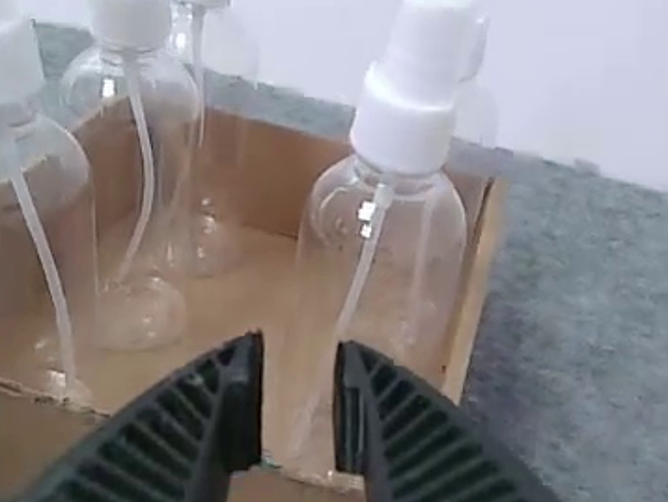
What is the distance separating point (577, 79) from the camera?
49.4cm

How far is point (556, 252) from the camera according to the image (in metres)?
0.435

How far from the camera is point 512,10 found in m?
0.484

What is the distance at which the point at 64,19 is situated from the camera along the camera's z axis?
577 mm

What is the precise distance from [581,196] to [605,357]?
140 millimetres

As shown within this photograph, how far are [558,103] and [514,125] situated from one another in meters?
0.031

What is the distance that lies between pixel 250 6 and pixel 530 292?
0.262 metres

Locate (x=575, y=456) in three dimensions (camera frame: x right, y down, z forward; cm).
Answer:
(9.3, 7.8, 32.9)

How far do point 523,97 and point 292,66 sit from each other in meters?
0.151

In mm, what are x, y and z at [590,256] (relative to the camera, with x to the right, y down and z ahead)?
(133, 3, 434)

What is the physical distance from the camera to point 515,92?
1.677 ft

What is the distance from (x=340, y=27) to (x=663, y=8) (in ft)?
0.627

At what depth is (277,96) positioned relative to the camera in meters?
0.558

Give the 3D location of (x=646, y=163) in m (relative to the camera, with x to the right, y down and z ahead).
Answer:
(0.190, -0.053, 0.506)

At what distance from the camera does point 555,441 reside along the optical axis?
333mm

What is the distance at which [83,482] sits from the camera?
9.6 cm

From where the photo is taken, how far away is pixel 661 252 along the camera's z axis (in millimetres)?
443

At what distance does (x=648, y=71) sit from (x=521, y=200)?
0.343 feet
